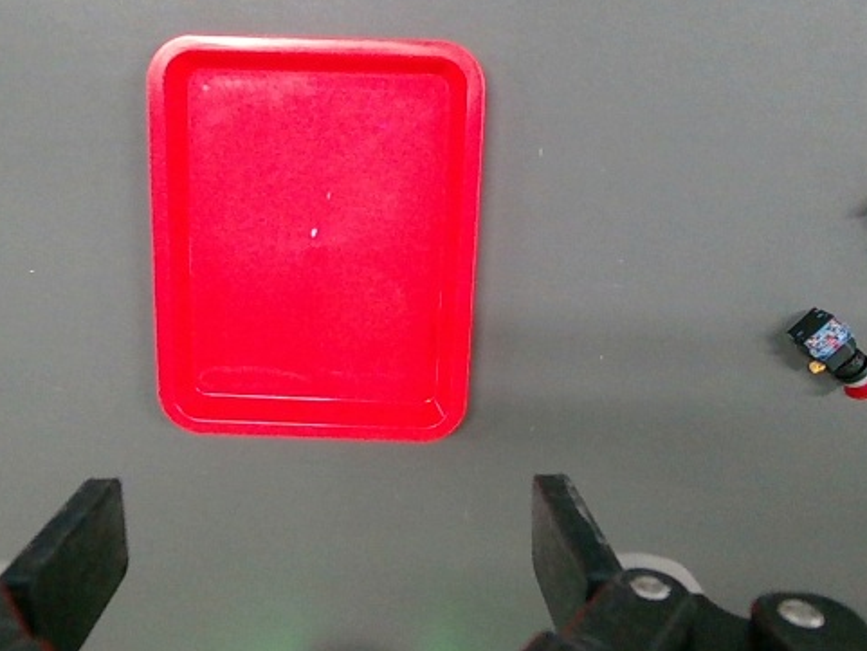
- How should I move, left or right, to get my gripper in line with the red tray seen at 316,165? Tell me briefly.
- Going by the photo, left.
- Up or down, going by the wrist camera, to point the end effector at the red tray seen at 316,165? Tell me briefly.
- The gripper should go up.
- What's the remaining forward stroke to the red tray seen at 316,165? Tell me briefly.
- Something like 0.432 m.
